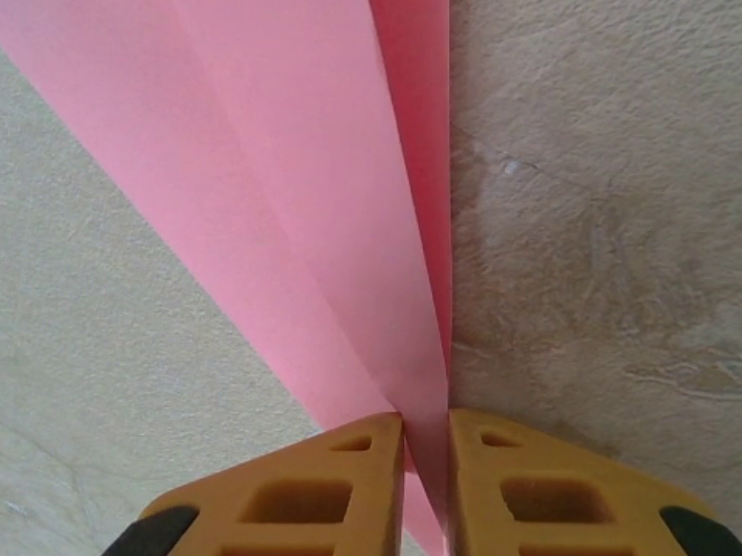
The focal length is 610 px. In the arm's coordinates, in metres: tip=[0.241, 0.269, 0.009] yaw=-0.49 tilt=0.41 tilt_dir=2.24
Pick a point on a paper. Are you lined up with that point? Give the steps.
Paper: at (200, 44)
Spot straight below the gripper: (429, 437)
Offset right in the image ≈ -0.035 m
Offset up in the image ≈ 0.059 m
Image right, in the arm's axes = (cos(yaw), sin(yaw)) = (cos(-0.49), sin(-0.49)) = (0.882, -0.471)
Image up, in the arm's axes = (-sin(yaw), cos(yaw)) = (0.471, 0.882)
Move = offset right · image right + offset up · image up = -0.035 · (0.882, -0.471) + 0.059 · (0.471, 0.882) = (-0.003, 0.069) m
Goal = tip + move = (0.241, 0.269) + (-0.003, 0.069) = (0.238, 0.338) m
Distance to move = √((-0.003)² + 0.069²) = 0.069 m
Lined up (within 0.02 m)? 0.069 ≥ 0.02, so no
